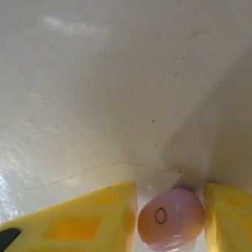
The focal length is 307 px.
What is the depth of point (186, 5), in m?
0.06
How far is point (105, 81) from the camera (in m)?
0.07
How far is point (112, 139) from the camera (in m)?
0.09
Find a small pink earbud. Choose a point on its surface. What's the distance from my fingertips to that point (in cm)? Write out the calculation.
Where the fingertips would meet: at (170, 197), depth ≈ 9.4 cm
Small pink earbud: at (170, 218), depth ≈ 8.4 cm
Ahead = object depth - fingertip depth = 8.4 - 9.4 = -1.0 cm
Right of the fingertips ≈ 0.0 cm
Down from the fingertips ≈ 0.2 cm
Total distance = √(ahead² + right² + down²) = √((-1.0)² + 0.0² + 0.2²) = 1.0 cm
